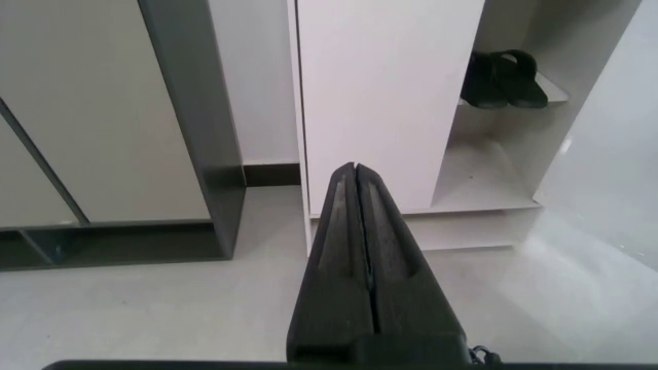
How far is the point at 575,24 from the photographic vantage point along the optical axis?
0.646 metres

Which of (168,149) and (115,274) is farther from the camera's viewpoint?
(115,274)

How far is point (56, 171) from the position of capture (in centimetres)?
62.8

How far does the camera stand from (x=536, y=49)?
0.760 m

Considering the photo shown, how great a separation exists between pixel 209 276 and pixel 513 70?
0.818 metres

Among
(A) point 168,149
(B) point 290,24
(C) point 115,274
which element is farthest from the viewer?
(C) point 115,274

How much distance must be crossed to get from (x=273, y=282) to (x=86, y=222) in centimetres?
42.7

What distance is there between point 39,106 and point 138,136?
15.2 centimetres

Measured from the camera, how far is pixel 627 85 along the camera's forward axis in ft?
1.871

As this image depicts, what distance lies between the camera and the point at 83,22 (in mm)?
473

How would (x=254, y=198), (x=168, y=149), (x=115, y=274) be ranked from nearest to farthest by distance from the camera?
(x=168, y=149) < (x=115, y=274) < (x=254, y=198)

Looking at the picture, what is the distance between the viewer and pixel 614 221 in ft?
2.122

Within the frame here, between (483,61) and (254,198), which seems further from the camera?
(254,198)

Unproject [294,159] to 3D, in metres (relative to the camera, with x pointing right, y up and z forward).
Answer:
(-0.098, 0.087, 0.983)

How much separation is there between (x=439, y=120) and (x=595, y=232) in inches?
16.30

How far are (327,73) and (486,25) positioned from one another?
0.487m

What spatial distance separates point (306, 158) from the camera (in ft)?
2.168

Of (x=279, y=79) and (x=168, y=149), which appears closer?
(x=168, y=149)

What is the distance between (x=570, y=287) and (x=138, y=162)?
98.7 cm

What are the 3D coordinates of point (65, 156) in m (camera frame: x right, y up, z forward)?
(-0.485, 0.060, 0.608)

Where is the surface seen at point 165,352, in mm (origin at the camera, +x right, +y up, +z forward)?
(-328, -327, 664)

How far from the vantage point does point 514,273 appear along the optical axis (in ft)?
2.641

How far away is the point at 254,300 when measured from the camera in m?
0.749
